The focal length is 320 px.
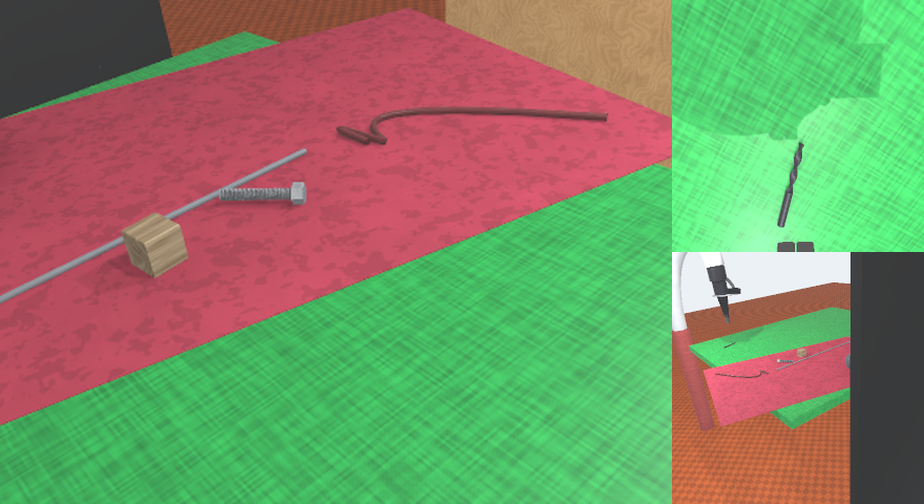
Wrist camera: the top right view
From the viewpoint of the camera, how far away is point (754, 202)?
226 millimetres

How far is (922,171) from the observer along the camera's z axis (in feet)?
0.736

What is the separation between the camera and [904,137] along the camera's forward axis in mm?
216

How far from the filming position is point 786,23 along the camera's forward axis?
0.192 metres

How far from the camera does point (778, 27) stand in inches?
7.59

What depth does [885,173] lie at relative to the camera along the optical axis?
8.81 inches

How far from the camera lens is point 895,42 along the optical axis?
7.80 inches

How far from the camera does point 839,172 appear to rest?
22.2cm
